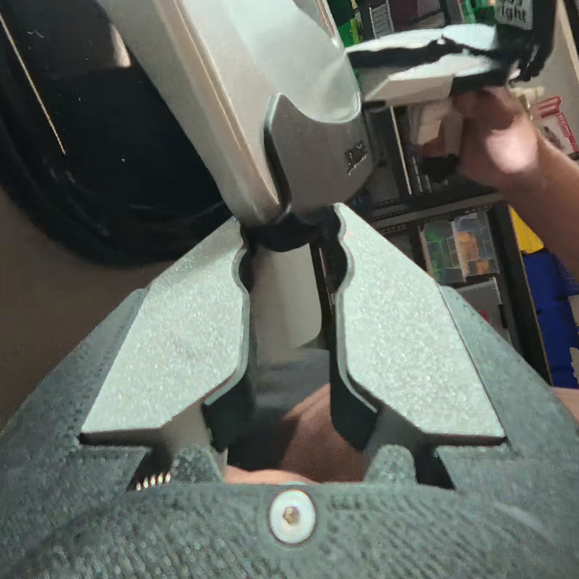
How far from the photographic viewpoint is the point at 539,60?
0.986 ft

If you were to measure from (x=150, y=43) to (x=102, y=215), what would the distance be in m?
0.067

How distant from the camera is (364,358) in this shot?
0.078 metres

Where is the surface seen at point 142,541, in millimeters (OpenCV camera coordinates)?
(-18, 30, 52)

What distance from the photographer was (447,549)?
5.1 centimetres

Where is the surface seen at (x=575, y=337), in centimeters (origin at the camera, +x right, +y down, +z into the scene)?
(149.4, 22.4, 203.4)

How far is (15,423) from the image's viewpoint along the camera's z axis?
6.9 cm

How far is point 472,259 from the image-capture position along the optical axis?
81.86 inches

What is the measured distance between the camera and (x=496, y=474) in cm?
6.1

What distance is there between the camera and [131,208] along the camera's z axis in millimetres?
150

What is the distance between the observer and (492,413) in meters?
0.069

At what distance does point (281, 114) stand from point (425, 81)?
18.0 cm

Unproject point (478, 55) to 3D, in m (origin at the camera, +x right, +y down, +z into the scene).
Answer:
(0.146, -0.181, 0.275)

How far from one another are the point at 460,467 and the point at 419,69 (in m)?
0.273

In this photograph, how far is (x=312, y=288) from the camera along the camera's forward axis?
1.124 feet
